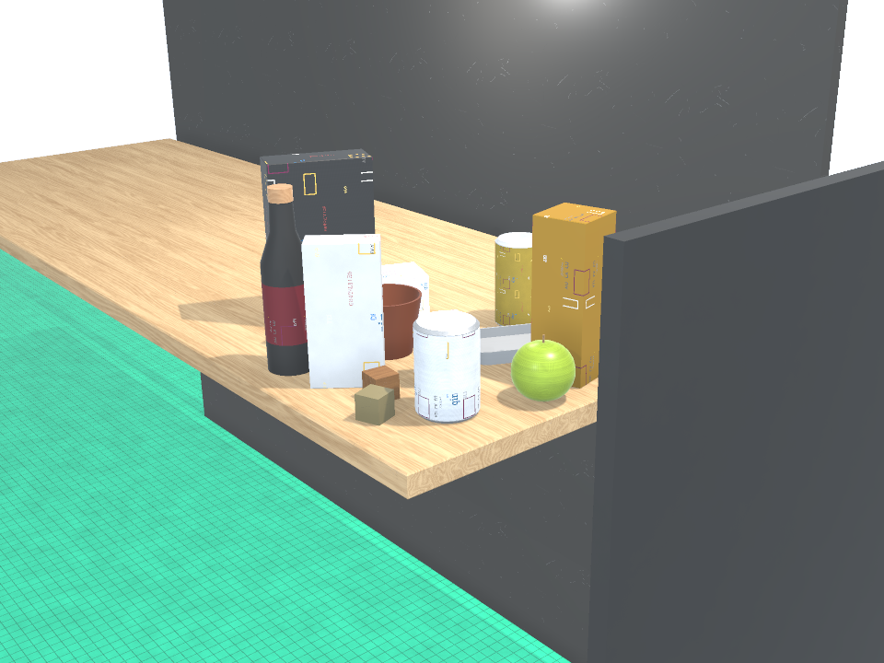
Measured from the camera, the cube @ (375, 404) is 1.21 meters away.
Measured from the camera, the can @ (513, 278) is 1.46 meters away.
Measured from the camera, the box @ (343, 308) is 1.28 meters away.
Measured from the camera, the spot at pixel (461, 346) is 1.18 meters away.
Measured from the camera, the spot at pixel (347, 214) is 1.48 meters away.
